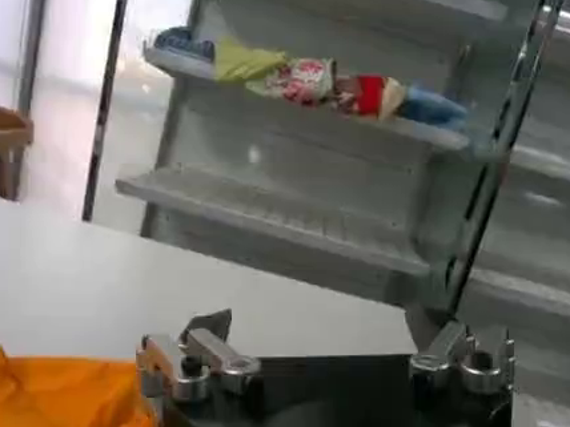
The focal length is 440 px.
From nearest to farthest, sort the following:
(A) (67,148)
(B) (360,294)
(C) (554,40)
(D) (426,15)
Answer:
1. (C) (554,40)
2. (D) (426,15)
3. (B) (360,294)
4. (A) (67,148)

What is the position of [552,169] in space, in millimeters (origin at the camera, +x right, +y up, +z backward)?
(681, 112, -1082)

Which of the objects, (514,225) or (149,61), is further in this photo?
(514,225)

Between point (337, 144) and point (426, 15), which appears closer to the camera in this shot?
point (426, 15)

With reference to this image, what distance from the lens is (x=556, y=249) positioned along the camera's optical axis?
4.604ft

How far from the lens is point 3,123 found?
1.673m

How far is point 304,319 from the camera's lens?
0.538 m

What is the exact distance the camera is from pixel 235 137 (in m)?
1.548

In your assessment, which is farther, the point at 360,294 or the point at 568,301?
the point at 360,294

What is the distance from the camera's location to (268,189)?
1572 millimetres

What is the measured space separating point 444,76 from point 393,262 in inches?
27.11

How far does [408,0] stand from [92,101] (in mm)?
1294

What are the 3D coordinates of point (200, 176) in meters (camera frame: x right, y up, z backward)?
(-0.284, 0.125, -1.521)

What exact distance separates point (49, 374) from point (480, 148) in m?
1.051

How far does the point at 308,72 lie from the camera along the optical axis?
1.122 meters

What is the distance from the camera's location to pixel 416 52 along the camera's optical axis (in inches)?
57.25

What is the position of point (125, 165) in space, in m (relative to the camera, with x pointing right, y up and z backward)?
(-0.454, 0.136, -1.297)

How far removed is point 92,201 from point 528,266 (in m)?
1.320

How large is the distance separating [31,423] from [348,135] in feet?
4.397

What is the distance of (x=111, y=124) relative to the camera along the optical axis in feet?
3.761

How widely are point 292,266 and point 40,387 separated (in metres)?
1.277

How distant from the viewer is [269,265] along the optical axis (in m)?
1.581

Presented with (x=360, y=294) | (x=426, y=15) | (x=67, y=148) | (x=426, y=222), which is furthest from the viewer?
(x=67, y=148)
